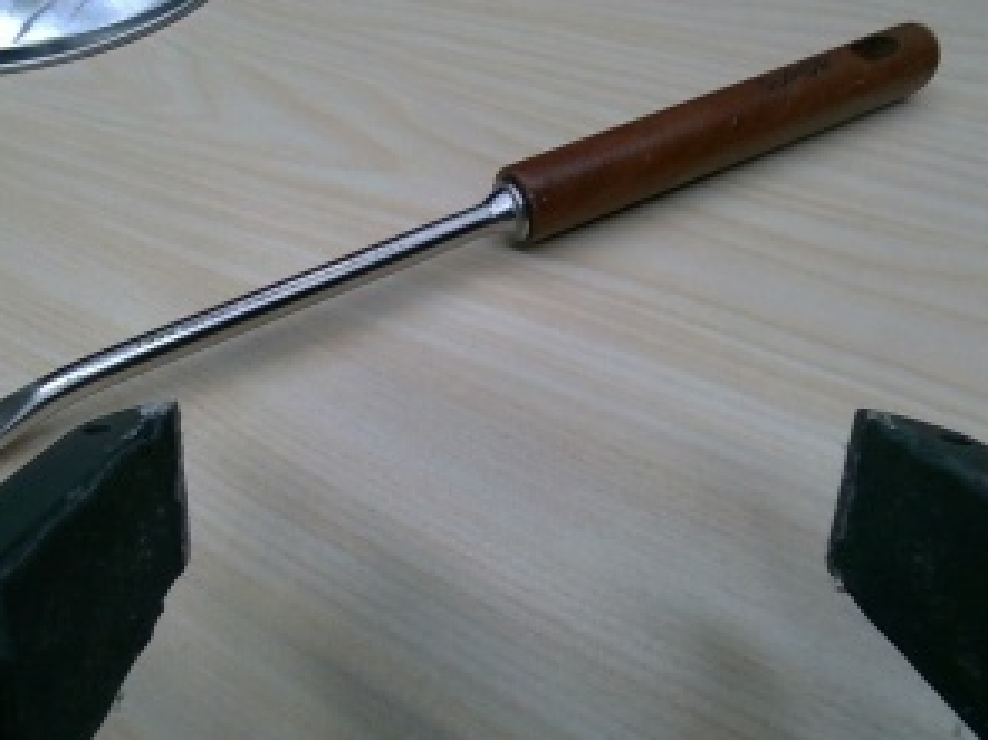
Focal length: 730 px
Operator: Is the brown wooden handle at pixel (611,169)'s width bigger than 0.04 m? Return a boolean.
Robot: False
Operator: Camera-to-brown wooden handle at pixel (611,169) range in m? Number only.
Robot: 0.160
